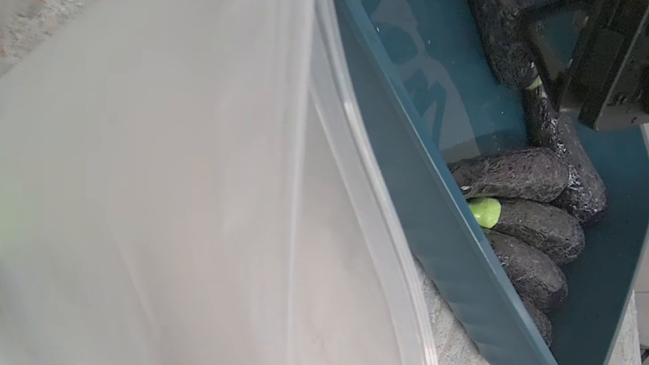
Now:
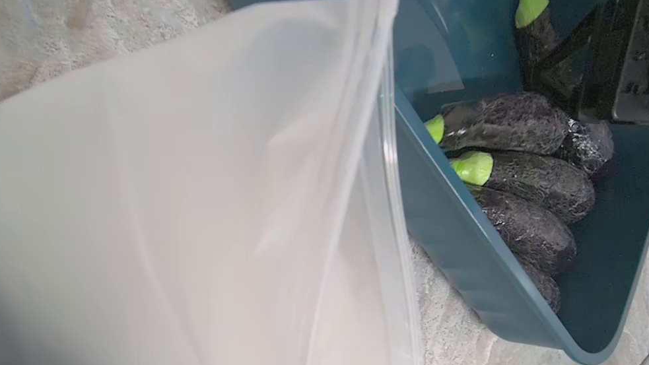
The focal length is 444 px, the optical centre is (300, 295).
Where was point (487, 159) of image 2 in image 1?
[496, 204]
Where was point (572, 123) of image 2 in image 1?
[569, 177]
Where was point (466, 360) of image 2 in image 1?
out of view
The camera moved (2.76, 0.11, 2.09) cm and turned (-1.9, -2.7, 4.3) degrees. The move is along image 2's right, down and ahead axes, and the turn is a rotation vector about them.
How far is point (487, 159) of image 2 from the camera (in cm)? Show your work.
Match in image 1: (496, 204)
Lens distortion: small, but non-square pixels can throw off triangulation
Estimated depth ≈ 30.5 cm
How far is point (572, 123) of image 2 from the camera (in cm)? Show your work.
Match in image 1: (569, 177)
Lens distortion: small, but non-square pixels can throw off triangulation
Estimated depth ≈ 33.5 cm
